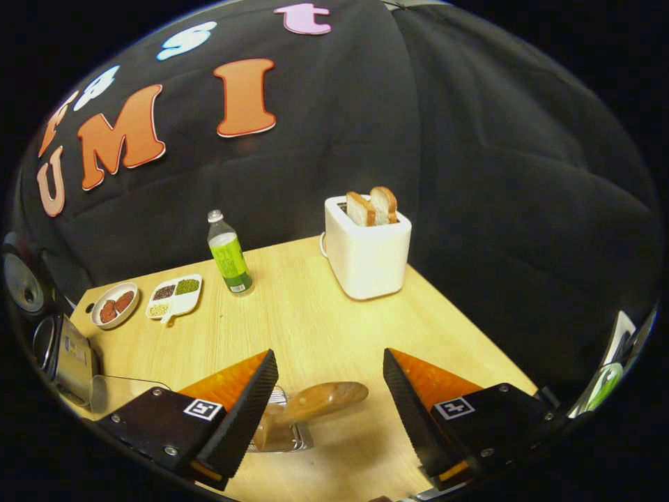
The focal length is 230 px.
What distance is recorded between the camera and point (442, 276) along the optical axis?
0.76 meters

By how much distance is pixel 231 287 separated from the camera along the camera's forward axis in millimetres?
449

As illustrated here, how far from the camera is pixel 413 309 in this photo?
0.39 meters

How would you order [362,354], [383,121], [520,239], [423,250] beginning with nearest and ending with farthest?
[362,354], [520,239], [383,121], [423,250]

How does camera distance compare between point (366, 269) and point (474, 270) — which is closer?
point (366, 269)

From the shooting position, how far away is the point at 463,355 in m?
0.27

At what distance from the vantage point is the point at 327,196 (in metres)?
0.69

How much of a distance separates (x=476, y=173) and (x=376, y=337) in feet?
1.90

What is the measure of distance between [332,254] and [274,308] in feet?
0.59

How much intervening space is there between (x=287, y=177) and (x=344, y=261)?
0.38 m

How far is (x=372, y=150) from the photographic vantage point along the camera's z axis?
2.143ft

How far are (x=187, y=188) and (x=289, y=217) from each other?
0.34 m

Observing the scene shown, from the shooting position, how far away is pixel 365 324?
36.8 cm

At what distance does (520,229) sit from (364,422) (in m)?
0.61

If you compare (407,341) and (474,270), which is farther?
(474,270)

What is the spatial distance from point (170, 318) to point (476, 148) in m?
0.96

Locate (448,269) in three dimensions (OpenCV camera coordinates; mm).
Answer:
(407, 73, 725)

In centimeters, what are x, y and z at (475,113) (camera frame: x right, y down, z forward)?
(42.0, -46.2, 43.9)

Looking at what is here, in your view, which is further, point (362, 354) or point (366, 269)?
point (366, 269)

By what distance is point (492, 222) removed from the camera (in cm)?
52.7

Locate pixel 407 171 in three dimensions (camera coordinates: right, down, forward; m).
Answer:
(0.262, -0.323, 0.730)

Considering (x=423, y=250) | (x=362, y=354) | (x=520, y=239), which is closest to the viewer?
(x=362, y=354)

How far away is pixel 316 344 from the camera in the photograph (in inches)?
13.29
